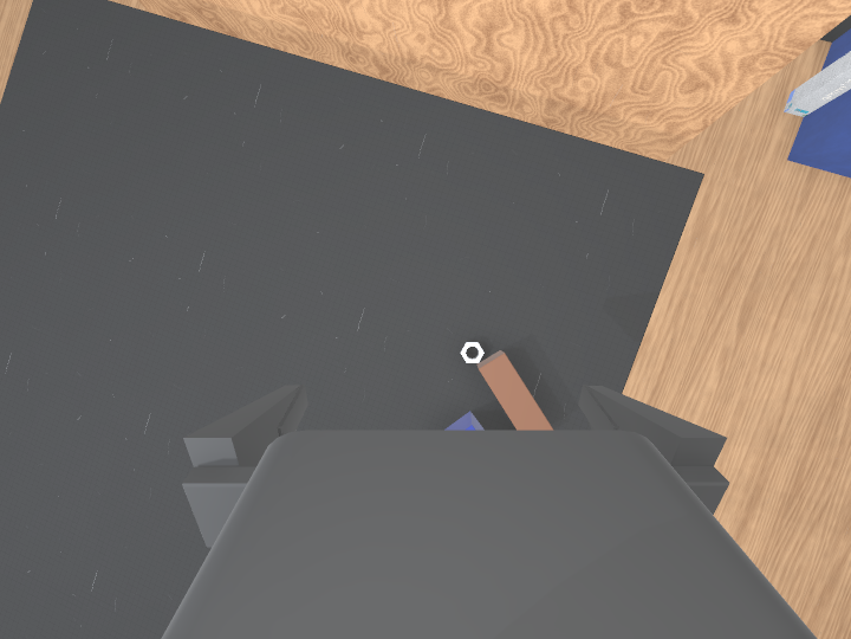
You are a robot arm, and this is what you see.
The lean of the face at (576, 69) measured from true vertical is 0 deg.
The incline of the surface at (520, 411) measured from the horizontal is 0 deg.
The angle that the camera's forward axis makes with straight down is 6 deg.
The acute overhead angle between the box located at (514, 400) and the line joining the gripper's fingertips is 58 deg.
